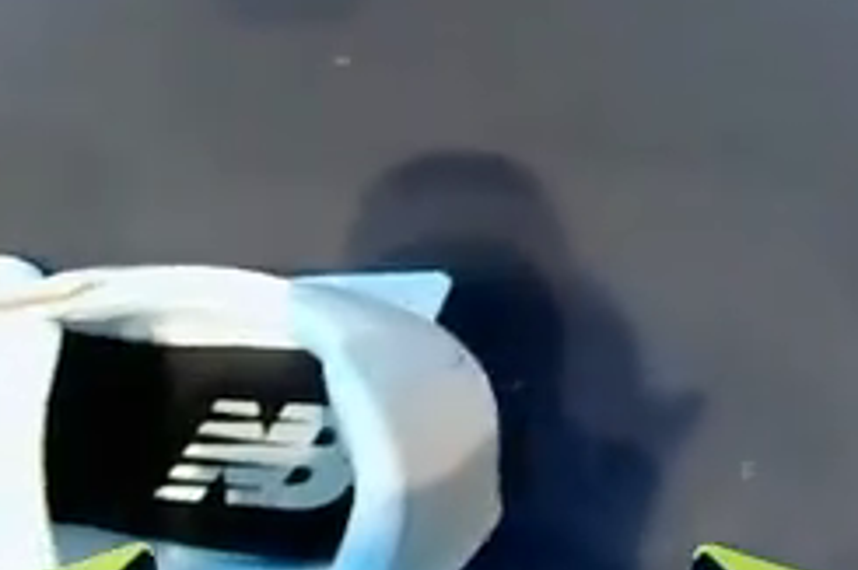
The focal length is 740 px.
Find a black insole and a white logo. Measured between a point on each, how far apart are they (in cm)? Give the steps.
Black insole: pixel (173, 445), depth ≈ 19.1 cm
White logo: pixel (281, 463), depth ≈ 18.9 cm
Offset across the image ≈ 3.1 cm
Depth offset = 19.1 − 18.9 = 0.2 cm
Straight-line distance = √(offset across the image² + depth offset²) = √(3.1² + 0.2²) = 3.1 cm
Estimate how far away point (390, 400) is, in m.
0.129
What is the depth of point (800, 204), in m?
0.238
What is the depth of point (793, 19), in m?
0.244
